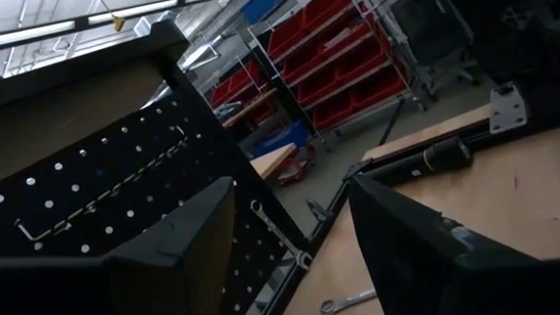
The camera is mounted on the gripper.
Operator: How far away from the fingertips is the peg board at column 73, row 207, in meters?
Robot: That's about 0.363 meters.
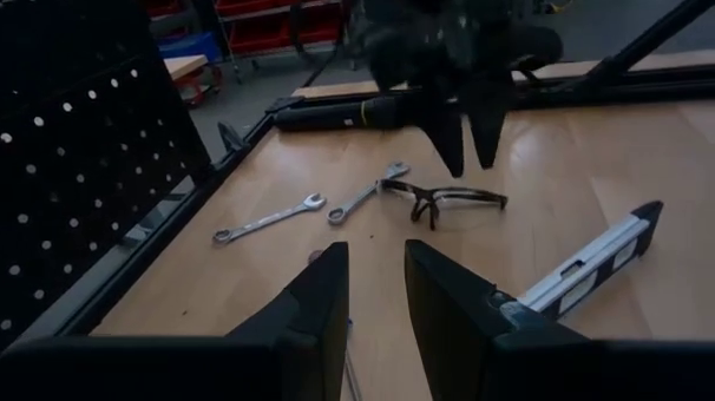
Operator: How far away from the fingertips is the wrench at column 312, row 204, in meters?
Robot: That's about 0.362 meters.
